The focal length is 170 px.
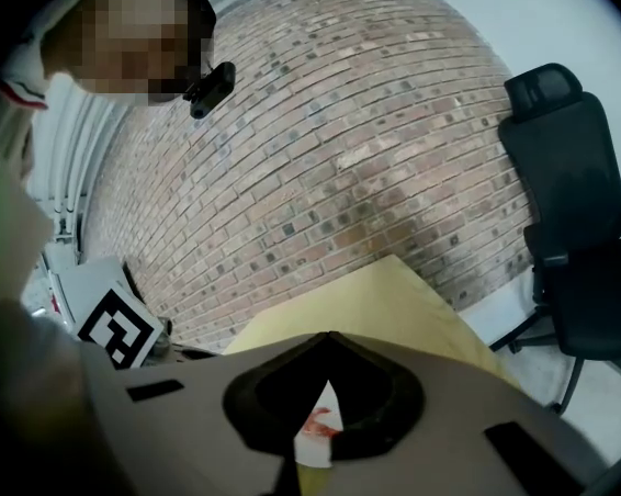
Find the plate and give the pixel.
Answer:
(313, 450)

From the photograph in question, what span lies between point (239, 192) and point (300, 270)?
0.383 metres

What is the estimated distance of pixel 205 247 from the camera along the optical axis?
27.71 inches

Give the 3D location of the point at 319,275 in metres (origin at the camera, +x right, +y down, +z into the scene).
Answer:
(0.034, 0.105, 0.614)

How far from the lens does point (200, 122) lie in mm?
585

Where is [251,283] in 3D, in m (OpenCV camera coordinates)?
(-0.252, 0.151, 0.688)

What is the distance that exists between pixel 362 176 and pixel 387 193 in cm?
10.3

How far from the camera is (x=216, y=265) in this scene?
2.327 feet

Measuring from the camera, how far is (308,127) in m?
0.508

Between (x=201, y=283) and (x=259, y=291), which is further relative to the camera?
(x=201, y=283)

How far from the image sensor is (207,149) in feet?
1.983

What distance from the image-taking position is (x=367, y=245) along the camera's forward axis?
0.552 metres

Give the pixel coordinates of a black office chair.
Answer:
(584, 250)

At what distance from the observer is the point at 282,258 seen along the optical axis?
63.2cm

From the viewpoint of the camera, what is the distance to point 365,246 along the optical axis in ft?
1.817

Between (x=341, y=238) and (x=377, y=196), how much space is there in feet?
0.620

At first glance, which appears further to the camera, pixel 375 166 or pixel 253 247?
pixel 253 247

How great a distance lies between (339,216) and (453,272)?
493 millimetres
